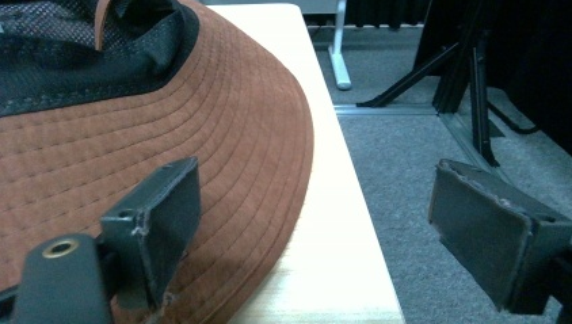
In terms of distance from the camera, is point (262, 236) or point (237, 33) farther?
point (237, 33)

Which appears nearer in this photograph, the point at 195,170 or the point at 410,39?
the point at 195,170

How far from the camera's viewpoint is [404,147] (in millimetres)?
1127

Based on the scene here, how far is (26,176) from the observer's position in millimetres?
99

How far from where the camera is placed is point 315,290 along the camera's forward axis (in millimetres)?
125

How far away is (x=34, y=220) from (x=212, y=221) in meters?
0.061

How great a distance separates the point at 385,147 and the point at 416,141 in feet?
0.439

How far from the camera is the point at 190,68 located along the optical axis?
0.169 metres

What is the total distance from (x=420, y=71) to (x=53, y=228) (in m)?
1.318

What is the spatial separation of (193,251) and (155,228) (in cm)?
5.5

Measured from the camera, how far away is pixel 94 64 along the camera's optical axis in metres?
0.124

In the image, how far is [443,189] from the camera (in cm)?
8.8

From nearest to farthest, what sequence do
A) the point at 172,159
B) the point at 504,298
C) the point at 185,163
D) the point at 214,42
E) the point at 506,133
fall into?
the point at 504,298, the point at 185,163, the point at 172,159, the point at 214,42, the point at 506,133

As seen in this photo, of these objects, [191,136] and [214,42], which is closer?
[191,136]

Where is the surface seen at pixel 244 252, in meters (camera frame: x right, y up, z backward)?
(-0.019, -0.041, -0.133)

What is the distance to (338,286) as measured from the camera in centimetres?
12.6

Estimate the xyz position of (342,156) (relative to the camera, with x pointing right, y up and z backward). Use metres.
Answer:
(0.036, 0.004, -0.190)

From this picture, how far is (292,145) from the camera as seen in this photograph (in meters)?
0.189

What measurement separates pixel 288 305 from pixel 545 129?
1431 mm

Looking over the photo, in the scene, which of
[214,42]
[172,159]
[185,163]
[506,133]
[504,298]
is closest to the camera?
[504,298]

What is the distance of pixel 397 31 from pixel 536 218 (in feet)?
7.502

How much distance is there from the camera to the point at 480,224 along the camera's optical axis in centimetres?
7.4

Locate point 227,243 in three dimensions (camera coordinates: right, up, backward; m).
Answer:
(-0.026, -0.036, -0.132)
